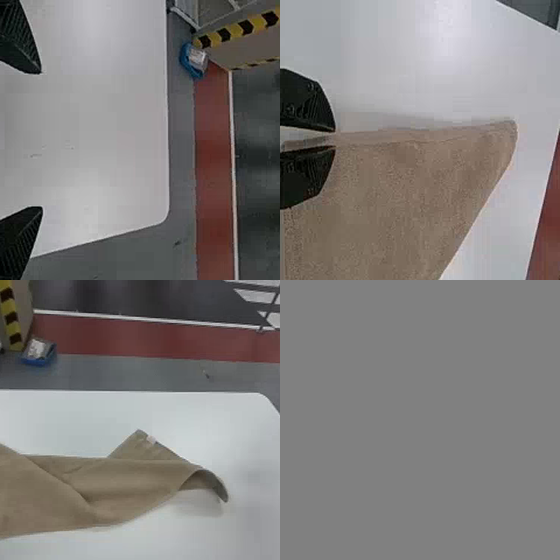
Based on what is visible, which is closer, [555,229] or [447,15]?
[447,15]

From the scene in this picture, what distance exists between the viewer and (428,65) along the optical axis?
29.2 cm

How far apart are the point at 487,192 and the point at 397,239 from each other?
15.3 cm

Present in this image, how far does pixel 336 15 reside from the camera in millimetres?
227

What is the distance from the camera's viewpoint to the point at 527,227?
49.5 cm

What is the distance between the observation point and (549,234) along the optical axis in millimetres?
2408

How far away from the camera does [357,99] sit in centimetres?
25.4

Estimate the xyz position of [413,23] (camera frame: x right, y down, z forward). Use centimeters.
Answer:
(-0.7, -12.5, 27.0)

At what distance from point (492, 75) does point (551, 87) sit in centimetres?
15.5

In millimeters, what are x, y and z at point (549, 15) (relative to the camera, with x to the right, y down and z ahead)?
(877, -838, 1683)

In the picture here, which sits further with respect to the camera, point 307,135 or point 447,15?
point 447,15

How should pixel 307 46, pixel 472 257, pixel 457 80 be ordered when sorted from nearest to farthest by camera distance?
pixel 307 46
pixel 457 80
pixel 472 257

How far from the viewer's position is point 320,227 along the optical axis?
24.7cm

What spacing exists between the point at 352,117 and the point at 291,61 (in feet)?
0.242

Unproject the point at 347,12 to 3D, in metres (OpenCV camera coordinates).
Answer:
(-0.067, -0.118, 0.231)

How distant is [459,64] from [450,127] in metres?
0.080

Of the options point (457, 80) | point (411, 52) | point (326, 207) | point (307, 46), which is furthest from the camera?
point (457, 80)

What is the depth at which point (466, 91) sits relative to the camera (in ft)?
1.089

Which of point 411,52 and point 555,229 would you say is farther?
point 555,229

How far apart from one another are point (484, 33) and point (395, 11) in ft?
0.434

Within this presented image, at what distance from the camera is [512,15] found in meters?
0.351

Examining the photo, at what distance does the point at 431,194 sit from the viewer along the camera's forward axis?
317 mm

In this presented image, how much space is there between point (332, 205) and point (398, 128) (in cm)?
10.6
